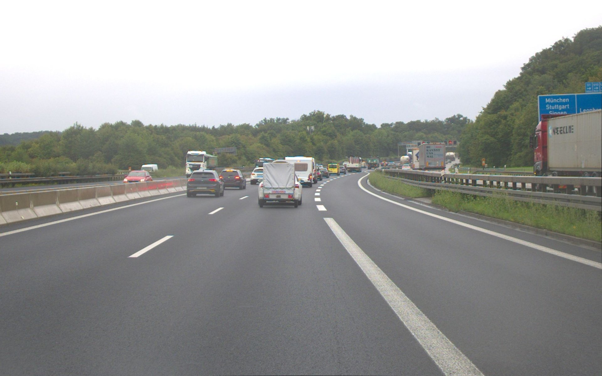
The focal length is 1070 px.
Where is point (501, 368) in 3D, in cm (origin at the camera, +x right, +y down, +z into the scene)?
(156, 141, 828)

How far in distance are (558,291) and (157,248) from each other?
9053 mm

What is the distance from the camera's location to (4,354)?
347 inches

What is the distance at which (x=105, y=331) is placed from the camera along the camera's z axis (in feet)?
33.7

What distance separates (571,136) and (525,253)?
32682mm

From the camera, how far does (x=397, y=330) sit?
10.2 metres

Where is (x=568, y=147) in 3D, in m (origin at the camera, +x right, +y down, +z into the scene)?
(12.93, -1.76, 51.61)

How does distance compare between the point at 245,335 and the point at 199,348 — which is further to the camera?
the point at 245,335

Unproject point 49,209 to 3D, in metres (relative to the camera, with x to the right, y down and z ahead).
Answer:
(-7.59, 0.76, 32.70)

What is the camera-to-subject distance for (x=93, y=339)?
9602 millimetres

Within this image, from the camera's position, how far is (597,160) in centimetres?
4646

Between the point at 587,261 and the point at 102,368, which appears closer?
the point at 102,368

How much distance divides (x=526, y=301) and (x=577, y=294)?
38.5 inches

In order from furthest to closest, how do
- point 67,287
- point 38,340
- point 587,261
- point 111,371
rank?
point 587,261
point 67,287
point 38,340
point 111,371

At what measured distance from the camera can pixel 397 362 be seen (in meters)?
8.52

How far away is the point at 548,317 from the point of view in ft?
36.7

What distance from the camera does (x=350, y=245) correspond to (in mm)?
21606

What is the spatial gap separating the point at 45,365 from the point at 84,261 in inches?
375

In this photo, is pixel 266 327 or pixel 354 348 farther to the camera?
pixel 266 327

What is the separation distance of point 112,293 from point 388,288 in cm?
352

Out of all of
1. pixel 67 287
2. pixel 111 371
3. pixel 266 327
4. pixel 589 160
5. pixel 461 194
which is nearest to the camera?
pixel 111 371

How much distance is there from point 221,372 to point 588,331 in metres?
4.01

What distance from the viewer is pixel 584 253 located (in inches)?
769
